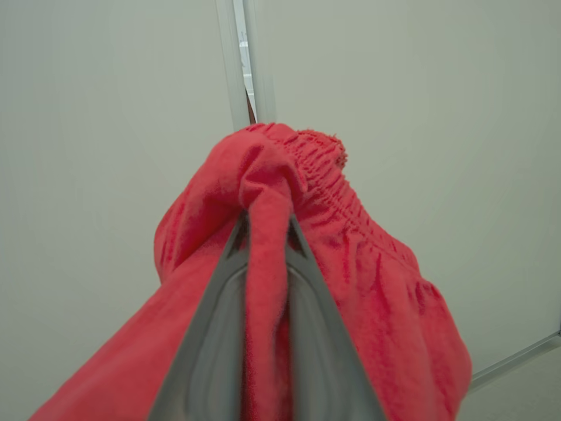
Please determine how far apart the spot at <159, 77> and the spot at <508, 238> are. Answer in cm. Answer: 81.8
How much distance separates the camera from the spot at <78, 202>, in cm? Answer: 44.7
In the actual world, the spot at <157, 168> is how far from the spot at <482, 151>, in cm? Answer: 65.8
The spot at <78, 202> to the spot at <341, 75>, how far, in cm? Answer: 50.7
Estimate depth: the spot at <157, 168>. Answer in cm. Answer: 48.2
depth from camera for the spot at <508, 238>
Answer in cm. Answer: 68.8
